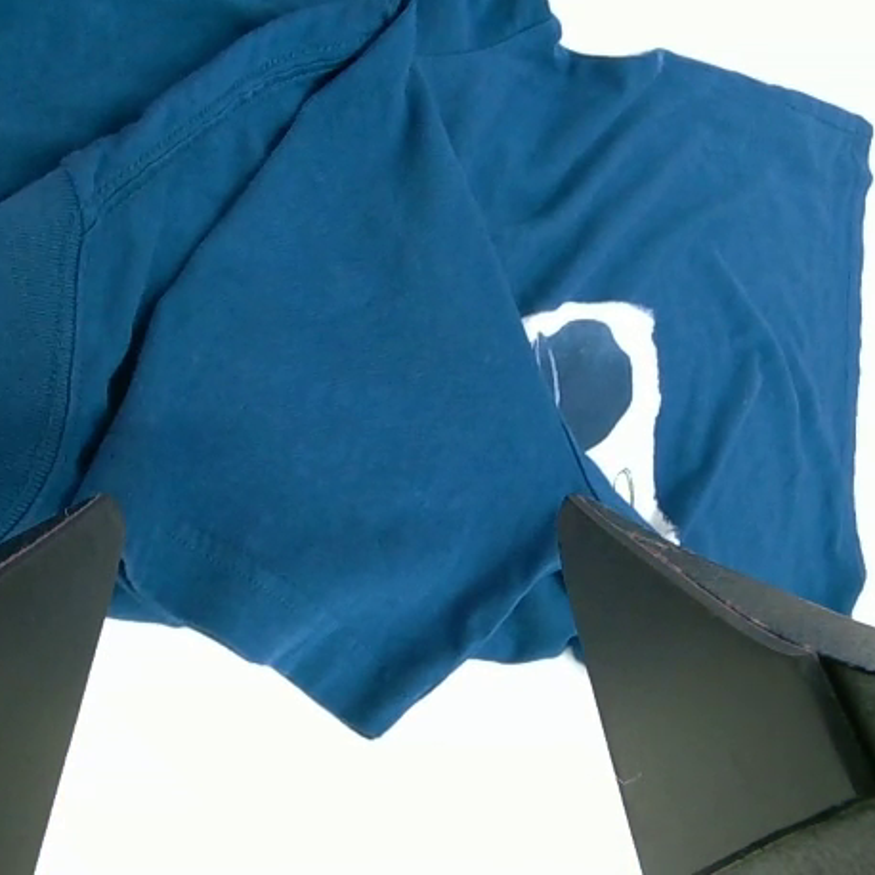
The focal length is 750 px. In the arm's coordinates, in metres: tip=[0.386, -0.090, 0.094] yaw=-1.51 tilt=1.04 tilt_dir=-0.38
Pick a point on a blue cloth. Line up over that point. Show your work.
Blue cloth: at (316, 264)
Going straight down, the gripper lands at: (187, 492)
Offset right in the image ≈ 0.044 m
Offset up in the image ≈ 0.069 m
Image right, in the arm's axes = (cos(yaw), sin(yaw)) = (cos(-1.51), sin(-1.51)) = (0.061, -0.998)
Image up, in the arm's axes = (-sin(yaw), cos(yaw)) = (0.998, 0.061)
Move = offset right × image right + offset up × image up = 0.044 × (0.061, -0.998) + 0.069 × (0.998, 0.061) = (0.072, -0.040) m
New position = tip + move = (0.386, -0.090) + (0.072, -0.040) = (0.458, -0.130) m
Distance to move = √(0.072² + (-0.040)²) = 0.082 m
Lined up already (within 0.02 m)? 0.082 ≥ 0.02, so no
